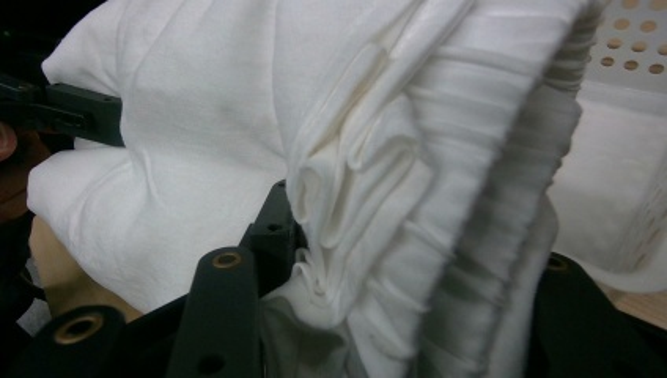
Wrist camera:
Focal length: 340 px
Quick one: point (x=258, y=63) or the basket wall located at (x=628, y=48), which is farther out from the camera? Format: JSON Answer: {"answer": "basket wall located at (x=628, y=48)"}
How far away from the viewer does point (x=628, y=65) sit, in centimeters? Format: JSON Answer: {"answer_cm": 26.2}
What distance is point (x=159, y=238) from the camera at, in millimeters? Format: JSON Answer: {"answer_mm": 119}
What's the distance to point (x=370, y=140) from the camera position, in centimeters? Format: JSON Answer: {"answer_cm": 6.2}
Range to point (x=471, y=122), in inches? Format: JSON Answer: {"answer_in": 2.2}
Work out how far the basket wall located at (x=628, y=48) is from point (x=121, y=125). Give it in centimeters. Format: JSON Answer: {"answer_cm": 33.6}
